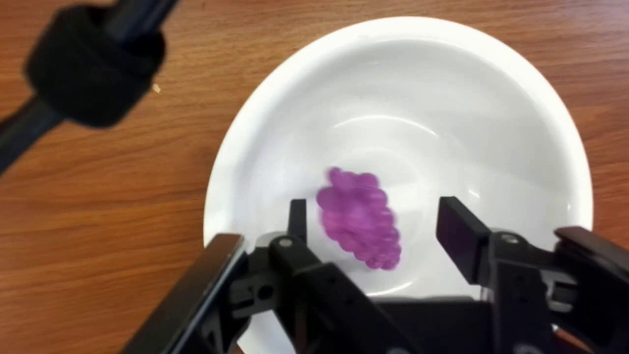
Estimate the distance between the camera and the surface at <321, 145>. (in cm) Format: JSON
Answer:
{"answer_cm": 23.2}
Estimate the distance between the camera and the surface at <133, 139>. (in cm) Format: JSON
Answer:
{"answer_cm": 21.9}
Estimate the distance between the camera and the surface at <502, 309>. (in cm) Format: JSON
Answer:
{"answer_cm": 8.5}
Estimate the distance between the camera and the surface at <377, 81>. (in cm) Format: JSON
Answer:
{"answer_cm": 20.2}
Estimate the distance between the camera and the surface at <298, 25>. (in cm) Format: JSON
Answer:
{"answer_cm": 23.0}
